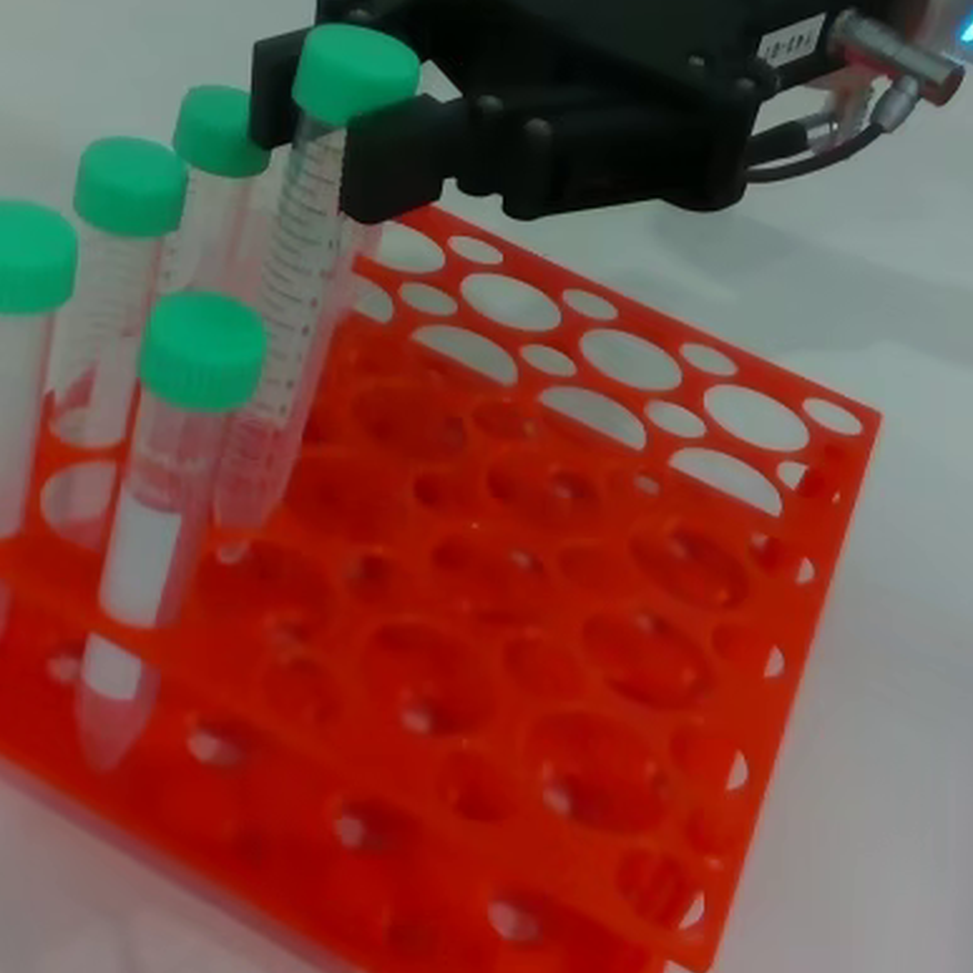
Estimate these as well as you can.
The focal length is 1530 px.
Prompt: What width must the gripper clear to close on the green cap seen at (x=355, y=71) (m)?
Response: 0.021 metres

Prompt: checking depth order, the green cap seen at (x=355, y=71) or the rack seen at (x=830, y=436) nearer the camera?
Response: the green cap

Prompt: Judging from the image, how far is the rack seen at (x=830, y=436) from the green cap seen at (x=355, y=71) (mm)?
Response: 192 millimetres

